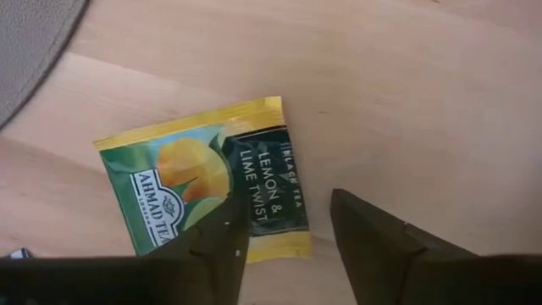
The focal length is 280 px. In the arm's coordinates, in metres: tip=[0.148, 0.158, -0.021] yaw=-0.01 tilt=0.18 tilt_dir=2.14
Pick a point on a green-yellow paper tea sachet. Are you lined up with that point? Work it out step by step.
Green-yellow paper tea sachet: at (196, 158)
Spot straight below the gripper: (295, 200)
Gap right in the image ≈ -0.037 m
Gap up in the image ≈ 0.018 m
Image right, in the arm's axes = (cos(yaw), sin(yaw)) = (cos(-0.01), sin(-0.01)) = (1.000, -0.010)
Image up, in the arm's axes = (-sin(yaw), cos(yaw)) = (0.010, 1.000)
Move = gap right * image right + gap up * image up = -0.037 * (1.000, -0.010) + 0.018 * (0.010, 1.000) = (-0.037, 0.018) m
Goal = tip + move = (0.148, 0.158) + (-0.037, 0.018) = (0.111, 0.176) m
Distance to move = sqrt((-0.037)^2 + 0.018^2) = 0.041 m
Lined up (within 0.02 m)? 0.041 >= 0.02, so no
